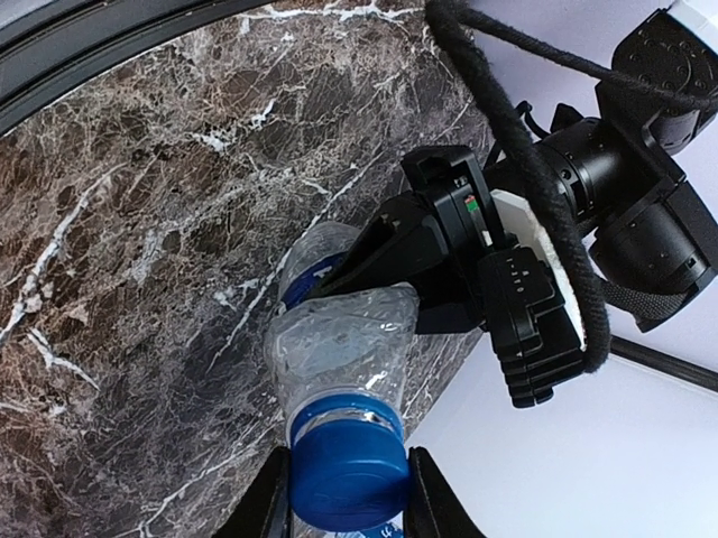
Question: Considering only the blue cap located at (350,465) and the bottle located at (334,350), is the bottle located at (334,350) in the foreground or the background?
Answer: the background

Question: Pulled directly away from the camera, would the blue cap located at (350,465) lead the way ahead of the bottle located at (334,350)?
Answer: no

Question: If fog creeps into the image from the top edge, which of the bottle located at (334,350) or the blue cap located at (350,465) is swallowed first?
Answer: the bottle

